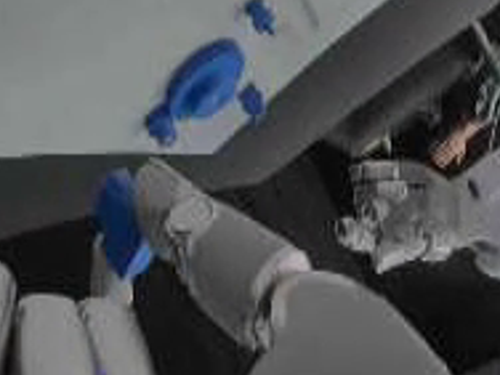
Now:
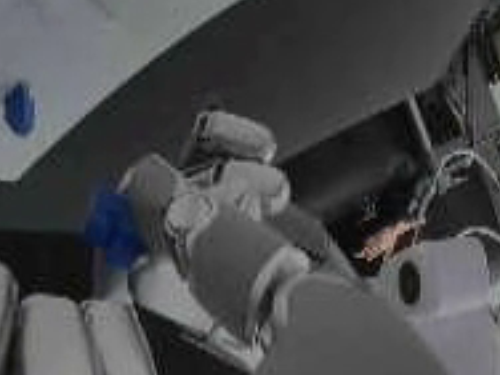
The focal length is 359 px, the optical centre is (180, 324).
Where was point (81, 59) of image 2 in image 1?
[288, 61]
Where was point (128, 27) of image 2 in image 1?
[321, 36]
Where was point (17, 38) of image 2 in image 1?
[263, 54]
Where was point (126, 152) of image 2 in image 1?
[280, 116]
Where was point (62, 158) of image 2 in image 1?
[242, 129]
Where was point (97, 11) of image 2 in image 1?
[309, 30]
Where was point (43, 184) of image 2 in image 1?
[221, 153]
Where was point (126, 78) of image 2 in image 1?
[306, 66]
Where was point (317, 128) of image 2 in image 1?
[405, 64]
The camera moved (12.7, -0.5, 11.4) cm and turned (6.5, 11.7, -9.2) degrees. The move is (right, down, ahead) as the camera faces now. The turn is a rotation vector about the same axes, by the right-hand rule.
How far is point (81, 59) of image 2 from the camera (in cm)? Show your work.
Match in image 1: (288, 61)
Lens distortion: too large to triangulate
Depth by eye ≈ 20.5 cm
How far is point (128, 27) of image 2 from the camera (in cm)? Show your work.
Match in image 1: (321, 36)
Lens distortion: too large to triangulate
Depth by eye ≈ 19.5 cm
